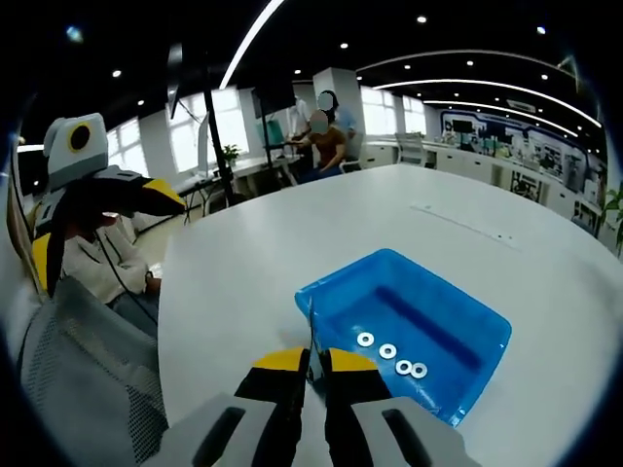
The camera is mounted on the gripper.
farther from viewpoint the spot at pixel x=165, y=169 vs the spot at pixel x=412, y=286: spot at pixel x=165, y=169
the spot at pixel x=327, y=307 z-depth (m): 0.203
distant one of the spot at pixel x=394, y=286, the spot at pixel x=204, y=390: spot at pixel x=394, y=286
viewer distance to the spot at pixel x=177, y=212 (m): 0.138
